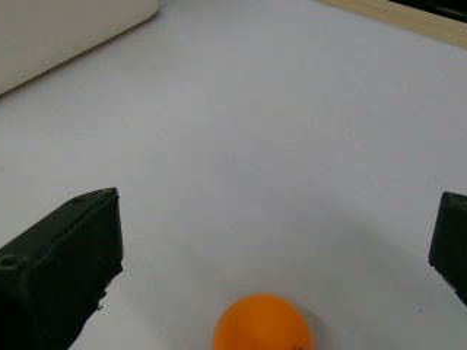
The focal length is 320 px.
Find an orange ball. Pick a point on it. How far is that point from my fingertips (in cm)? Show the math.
Where the fingertips would meet: pixel (268, 199), depth ≈ 11.2 cm
Orange ball: pixel (261, 324), depth ≈ 11.6 cm
Ahead = object depth - fingertip depth = 11.6 - 11.2 = 0.4 cm
Right of the fingertips ≈ -0.2 cm
Down from the fingertips ≈ 4.7 cm
Distance = √(ahead² + right² + down²) = √(0.4² + (-0.2)² + 4.7²) = 4.7 cm
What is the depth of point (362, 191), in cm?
18.7
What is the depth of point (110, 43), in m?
0.299
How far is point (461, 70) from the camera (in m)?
0.248
